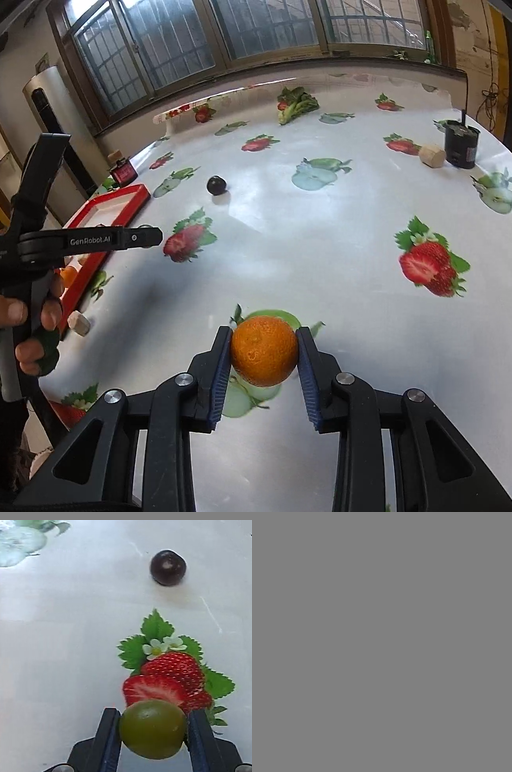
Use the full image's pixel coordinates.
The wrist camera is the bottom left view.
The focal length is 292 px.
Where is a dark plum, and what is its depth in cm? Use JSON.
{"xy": [167, 567], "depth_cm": 21.9}
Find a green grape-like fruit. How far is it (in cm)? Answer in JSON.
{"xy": [153, 729], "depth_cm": 11.0}
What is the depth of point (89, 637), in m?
0.196
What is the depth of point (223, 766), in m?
0.084
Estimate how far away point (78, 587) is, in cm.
21.8
